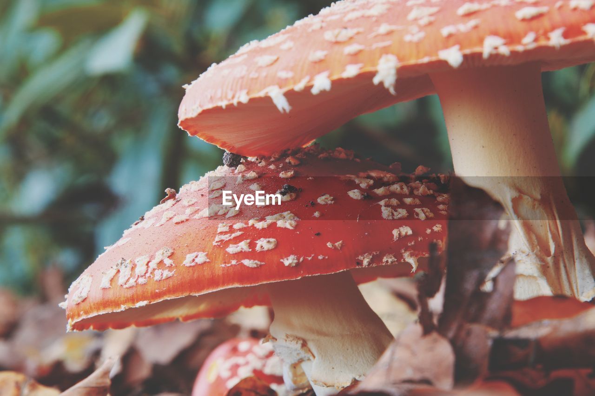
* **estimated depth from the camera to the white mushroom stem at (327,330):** 26.2 cm.
